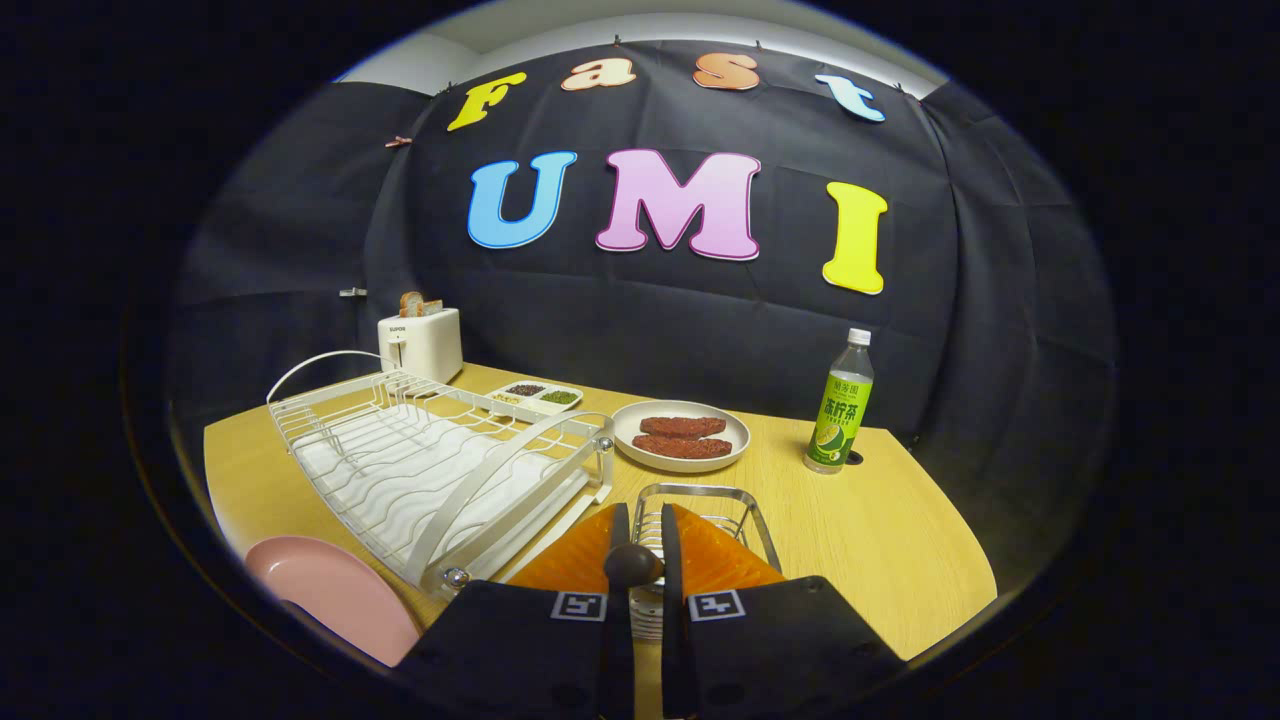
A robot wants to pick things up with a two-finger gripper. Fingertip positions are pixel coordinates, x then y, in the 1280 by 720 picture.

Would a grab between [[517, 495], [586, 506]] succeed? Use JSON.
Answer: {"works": true}

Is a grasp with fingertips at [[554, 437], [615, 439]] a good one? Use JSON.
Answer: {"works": false, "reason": "off_balance"}

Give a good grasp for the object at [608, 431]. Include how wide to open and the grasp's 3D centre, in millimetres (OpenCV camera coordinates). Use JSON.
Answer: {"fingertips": [[550, 467], [616, 469]], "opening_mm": 61, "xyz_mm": [-59, 100, 283]}

